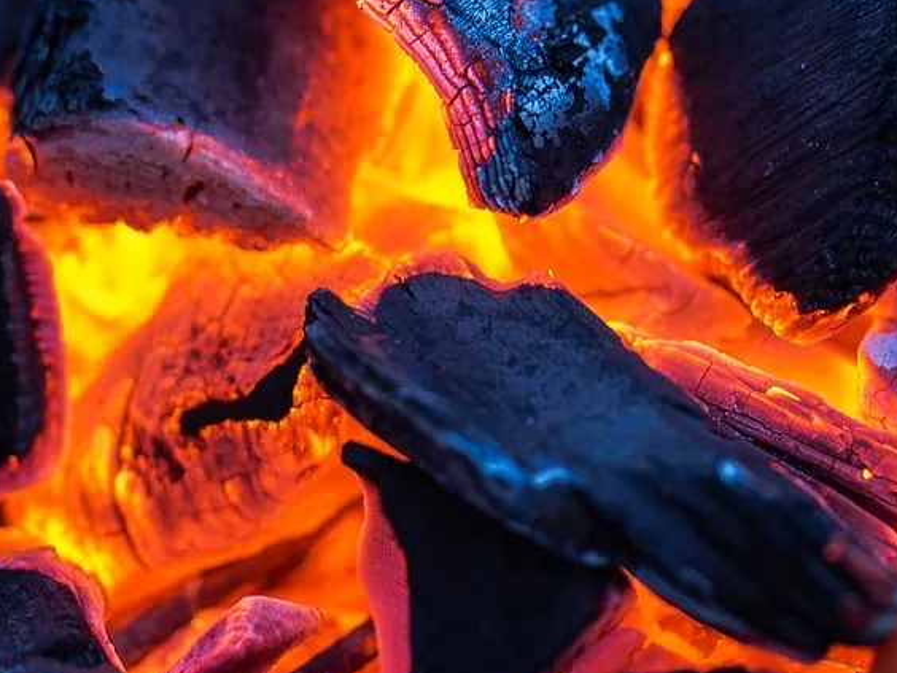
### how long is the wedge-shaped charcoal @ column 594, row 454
8.5 centimetres

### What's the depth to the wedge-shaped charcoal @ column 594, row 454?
20.7 centimetres

